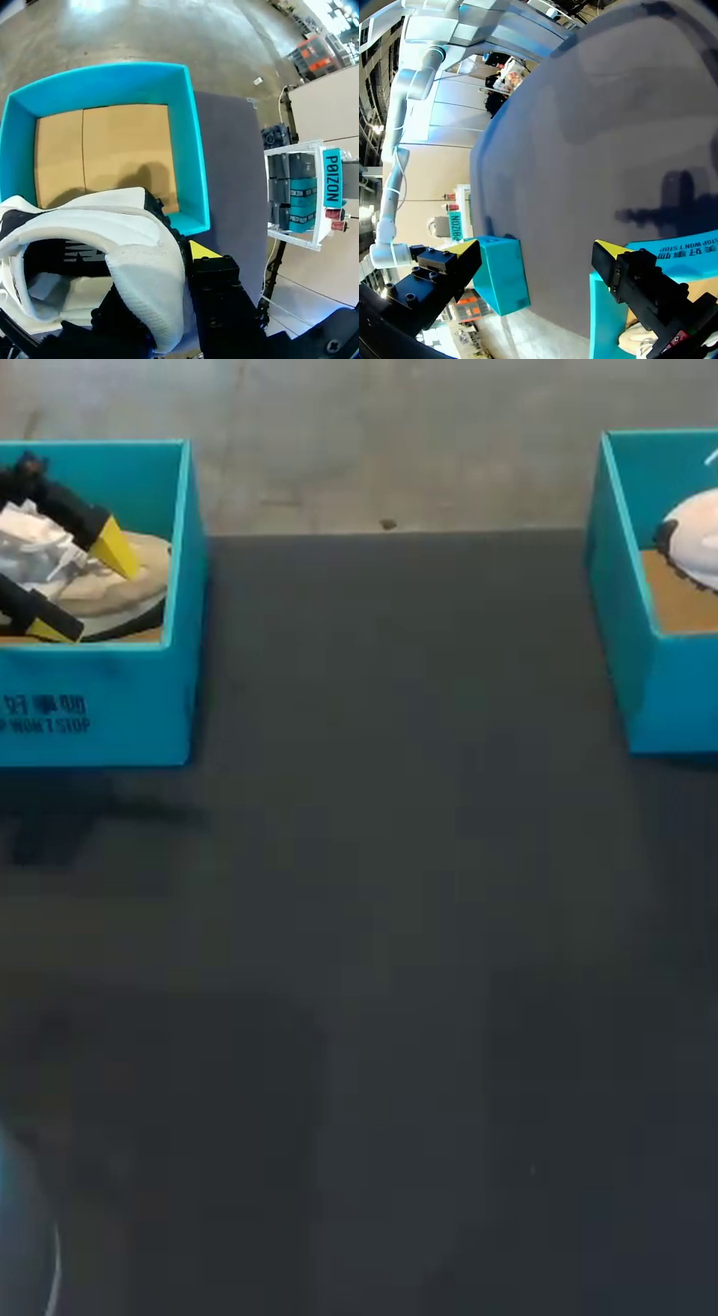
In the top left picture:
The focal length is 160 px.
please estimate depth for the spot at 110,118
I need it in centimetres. 32.4
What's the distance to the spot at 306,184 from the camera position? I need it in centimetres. 97.0
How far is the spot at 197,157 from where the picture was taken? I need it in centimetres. 24.7
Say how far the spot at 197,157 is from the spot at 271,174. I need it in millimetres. 1324
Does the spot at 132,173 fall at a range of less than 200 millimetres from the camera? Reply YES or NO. NO
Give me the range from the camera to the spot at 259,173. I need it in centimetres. 46.3
